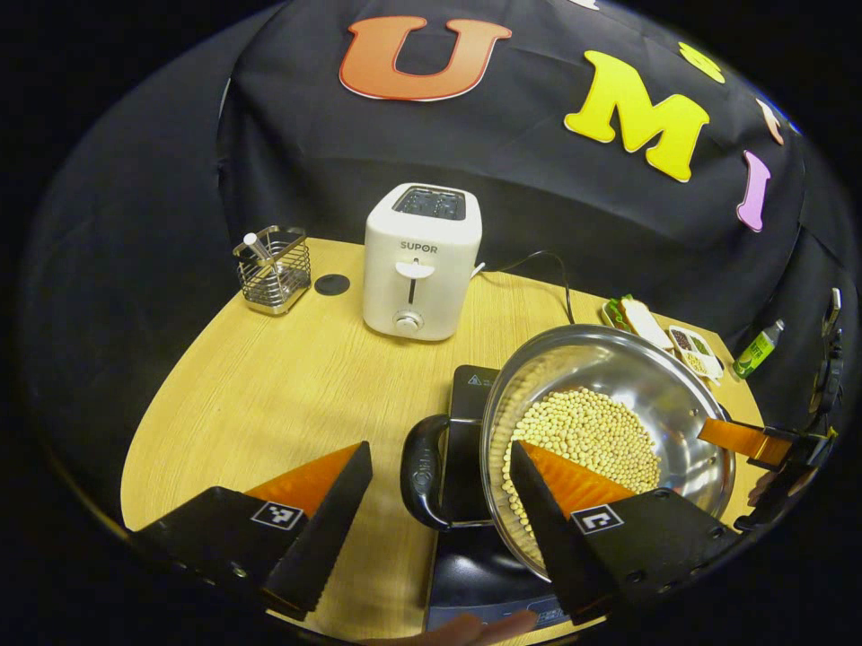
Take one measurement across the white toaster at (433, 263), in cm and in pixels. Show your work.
Actual size ≈ 11.0 cm
Endpoints: (365, 252), (472, 270)
Size in the image = √((472 − 365)² + (270 − 252)²) = 109 px
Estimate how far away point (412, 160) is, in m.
0.43
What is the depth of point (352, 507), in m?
0.10
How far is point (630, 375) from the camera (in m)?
0.24
